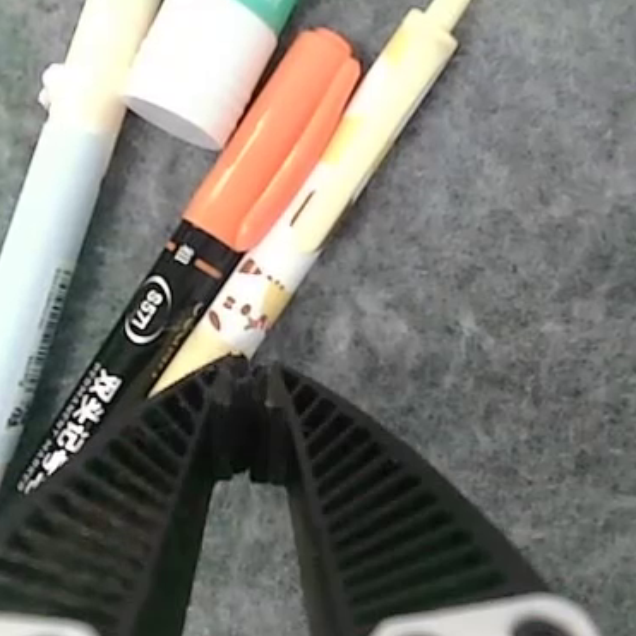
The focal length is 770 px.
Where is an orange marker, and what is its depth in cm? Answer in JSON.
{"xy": [288, 126], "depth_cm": 12.9}
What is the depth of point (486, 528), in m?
0.089
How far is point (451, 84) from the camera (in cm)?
14.2
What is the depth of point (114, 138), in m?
0.133
